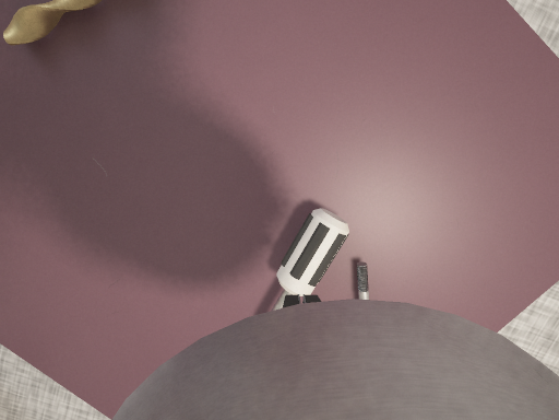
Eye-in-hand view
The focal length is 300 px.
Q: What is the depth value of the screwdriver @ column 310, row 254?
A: approximately 0.147 meters
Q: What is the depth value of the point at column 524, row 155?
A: approximately 0.157 meters
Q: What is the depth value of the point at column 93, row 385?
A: approximately 0.193 meters
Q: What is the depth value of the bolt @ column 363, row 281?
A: approximately 0.165 meters
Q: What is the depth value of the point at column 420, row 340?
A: approximately 0.031 meters
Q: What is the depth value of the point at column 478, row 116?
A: approximately 0.153 meters
